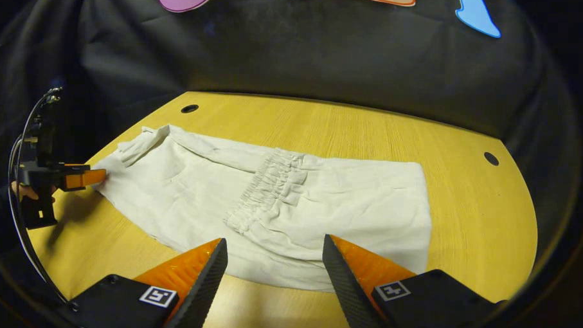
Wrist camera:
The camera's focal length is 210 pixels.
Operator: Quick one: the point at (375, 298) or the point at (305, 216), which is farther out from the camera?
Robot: the point at (305, 216)
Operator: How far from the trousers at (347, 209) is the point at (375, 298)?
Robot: about 0.18 m
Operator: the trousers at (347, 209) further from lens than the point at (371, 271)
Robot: yes
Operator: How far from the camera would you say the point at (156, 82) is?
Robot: about 0.58 m
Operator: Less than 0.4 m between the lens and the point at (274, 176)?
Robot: yes
